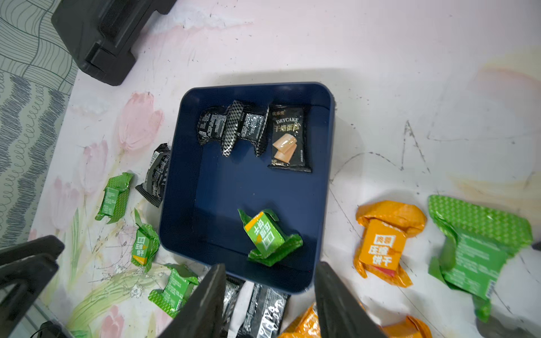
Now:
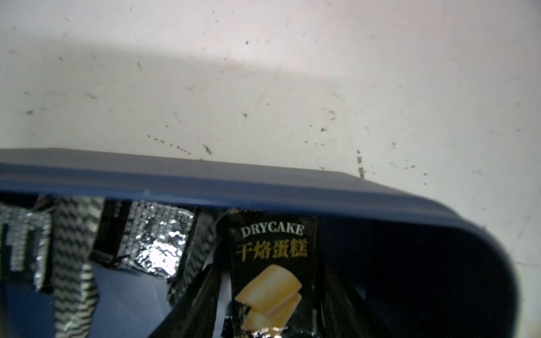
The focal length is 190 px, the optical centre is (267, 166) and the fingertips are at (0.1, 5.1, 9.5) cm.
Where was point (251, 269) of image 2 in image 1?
[279, 134]
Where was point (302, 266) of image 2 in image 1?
[296, 133]
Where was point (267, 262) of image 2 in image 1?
[284, 132]
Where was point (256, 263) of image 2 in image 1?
[281, 132]
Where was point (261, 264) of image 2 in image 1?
[282, 133]
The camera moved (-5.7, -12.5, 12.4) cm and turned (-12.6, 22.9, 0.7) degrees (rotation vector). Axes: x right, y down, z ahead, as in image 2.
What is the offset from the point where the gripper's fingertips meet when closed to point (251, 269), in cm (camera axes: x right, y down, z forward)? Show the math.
Match in image 1: (279, 134)
Lens distortion: small, but non-square pixels can throw off triangulation
Depth by eye ~ 7.6 cm
Right of the camera ~ -0.6 cm
Down from the camera ~ 3.8 cm
From the fingertips = (right, down, depth) - fingertips = (-0.6, 3.8, 7.6) - (0.1, 5.1, 9.5) = (-0.7, -1.3, -1.9) cm
Is that point where the fingertips would close? no
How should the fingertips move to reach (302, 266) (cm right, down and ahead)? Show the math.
Match in image 1: (296, 133)
Lens distortion: small, but non-square pixels can throw off triangulation
Depth by eye ~ 7.7 cm
Right of the camera ~ 1.4 cm
Down from the camera ~ 3.8 cm
From the fingertips = (right, down, depth) - fingertips = (1.4, 3.8, 7.7) - (0.1, 5.1, 9.5) = (1.3, -1.3, -1.8) cm
Is that point where the fingertips would close? no
